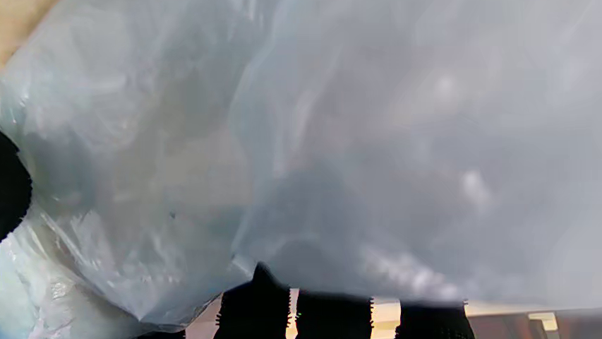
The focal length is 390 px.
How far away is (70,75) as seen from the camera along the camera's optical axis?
89 mm

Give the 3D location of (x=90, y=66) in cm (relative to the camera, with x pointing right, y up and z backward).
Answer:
(-5.2, 2.5, -8.9)

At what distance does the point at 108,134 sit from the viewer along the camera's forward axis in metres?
0.095

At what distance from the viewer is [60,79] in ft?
0.291

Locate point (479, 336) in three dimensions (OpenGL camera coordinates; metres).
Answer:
(0.172, -0.164, -0.402)

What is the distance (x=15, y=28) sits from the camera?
104 millimetres

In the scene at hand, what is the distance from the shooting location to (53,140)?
3.66 inches

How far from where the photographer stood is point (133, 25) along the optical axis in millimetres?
86

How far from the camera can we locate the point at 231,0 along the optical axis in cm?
8.5

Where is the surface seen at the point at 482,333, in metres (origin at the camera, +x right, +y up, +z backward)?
(0.174, -0.161, -0.402)

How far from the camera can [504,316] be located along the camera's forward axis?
0.398m

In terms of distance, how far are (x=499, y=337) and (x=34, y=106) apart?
1.427 ft

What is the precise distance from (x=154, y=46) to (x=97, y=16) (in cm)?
1.5

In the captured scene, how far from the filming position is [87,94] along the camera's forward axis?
9.1 centimetres
